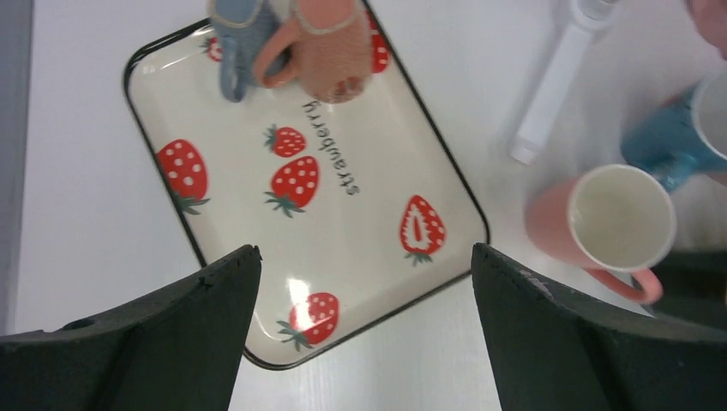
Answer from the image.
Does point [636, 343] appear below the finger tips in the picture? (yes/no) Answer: Yes.
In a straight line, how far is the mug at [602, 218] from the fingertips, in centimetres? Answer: That's about 30 cm.
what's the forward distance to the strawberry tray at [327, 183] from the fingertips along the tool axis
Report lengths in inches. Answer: Roughly 7 in.
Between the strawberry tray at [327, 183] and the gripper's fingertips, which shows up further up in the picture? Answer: The strawberry tray at [327, 183] is further up in the picture.
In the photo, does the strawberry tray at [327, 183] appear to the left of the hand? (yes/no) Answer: yes
